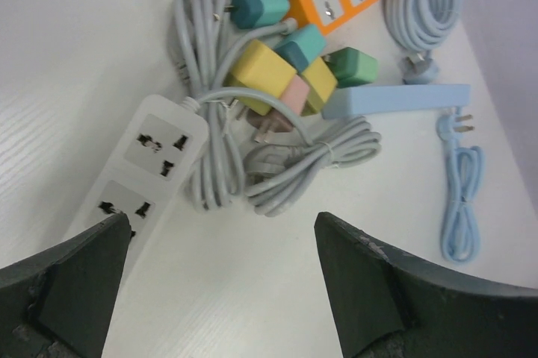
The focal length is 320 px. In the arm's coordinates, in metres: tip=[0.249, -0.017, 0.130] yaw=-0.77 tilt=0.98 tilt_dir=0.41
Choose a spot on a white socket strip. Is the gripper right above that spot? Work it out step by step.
White socket strip: at (148, 168)
Going straight down, the gripper lands at: (172, 209)
Offset right in the picture ≈ -0.014 m
Offset up in the picture ≈ 0.026 m
Picture right, in the arm's axes = (cos(yaw), sin(yaw)) = (cos(-0.77), sin(-0.77)) = (0.718, -0.696)
Picture up, in the arm's axes = (-sin(yaw), cos(yaw)) = (0.696, 0.718)
Move = offset right × picture right + offset up × picture up = -0.014 × (0.718, -0.696) + 0.026 × (0.696, 0.718) = (0.008, 0.028) m
Goal = tip + move = (0.249, -0.017) + (0.008, 0.028) = (0.257, 0.011) m
Length of the move = √(0.008² + 0.028²) = 0.029 m
Lined up (within 0.02 m)? 0.029 ≥ 0.02, so no
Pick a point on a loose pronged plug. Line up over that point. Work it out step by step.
Loose pronged plug: at (269, 130)
Going straight down, the gripper lands at: (172, 209)
Offset right in the picture ≈ 0.101 m
Offset up in the picture ≈ 0.061 m
Picture right, in the arm's axes = (cos(yaw), sin(yaw)) = (cos(-0.77), sin(-0.77)) = (0.718, -0.696)
Picture up, in the arm's axes = (-sin(yaw), cos(yaw)) = (0.696, 0.718)
Move = offset right × picture right + offset up × picture up = 0.101 × (0.718, -0.696) + 0.061 × (0.696, 0.718) = (0.115, -0.026) m
Goal = tip + move = (0.249, -0.017) + (0.115, -0.026) = (0.364, -0.043) m
Length of the move = √(0.115² + (-0.026)²) = 0.118 m
Already lined up (within 0.02 m)? 0.118 ≥ 0.02, so no
